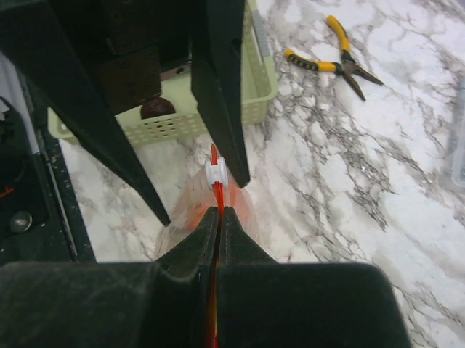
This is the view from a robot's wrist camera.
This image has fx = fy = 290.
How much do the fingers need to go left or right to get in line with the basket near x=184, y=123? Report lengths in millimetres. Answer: About 59 mm left, I think.
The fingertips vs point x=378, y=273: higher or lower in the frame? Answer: The fingertips are higher in the frame.
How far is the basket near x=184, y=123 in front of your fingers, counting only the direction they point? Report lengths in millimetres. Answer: Estimated 222 mm.
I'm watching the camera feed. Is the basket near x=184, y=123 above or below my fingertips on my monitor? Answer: In the picture, the basket near x=184, y=123 is above the fingertips.
